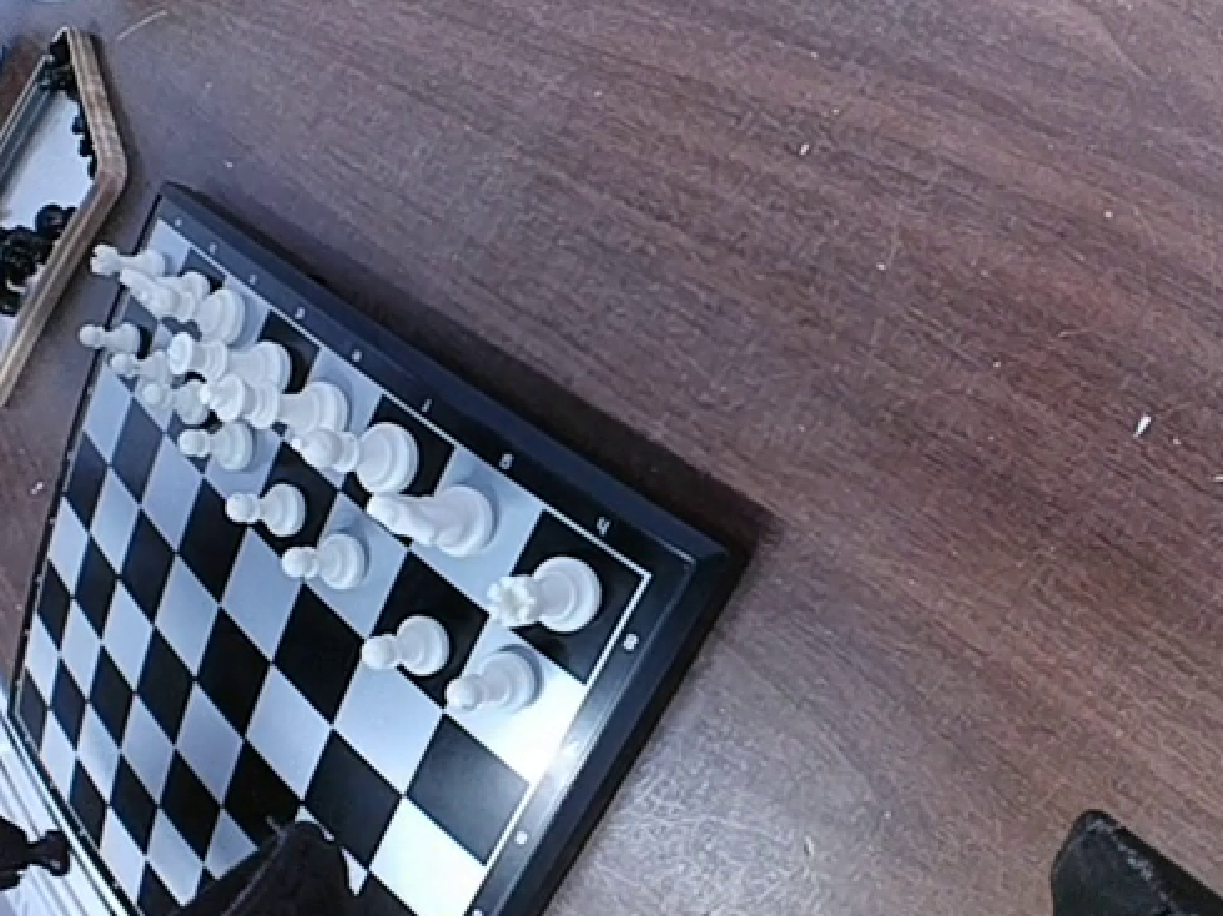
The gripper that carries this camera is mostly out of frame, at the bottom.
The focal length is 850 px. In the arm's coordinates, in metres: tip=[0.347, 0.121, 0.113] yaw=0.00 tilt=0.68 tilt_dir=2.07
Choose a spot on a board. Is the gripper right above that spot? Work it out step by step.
Board: pixel (198, 707)
Going straight down, the gripper lands at: (857, 728)
Gap right in the image ≈ -0.219 m
Gap up in the image ≈ -0.013 m (measured in the arm's xy plane; from this camera angle, the point appears above the landing spot)
Image right, in the arm's axes = (cos(yaw), sin(yaw)) = (cos(0.00), sin(0.00)) = (1.000, 0.000)
Image up, in the arm's axes = (-sin(yaw), cos(yaw)) = (0.000, 1.000)
Move = gap right × image right + gap up × image up = -0.219 × (1.000, 0.000) + (-0.013) × (0.000, 1.000) = (-0.219, -0.013) m
New position = tip + move = (0.347, 0.121) + (-0.219, -0.013) = (0.128, 0.108) m
Length of the move = √((-0.219)² + (-0.013)²) = 0.219 m
Lined up (within 0.02 m)? 0.219 ≥ 0.02, so no
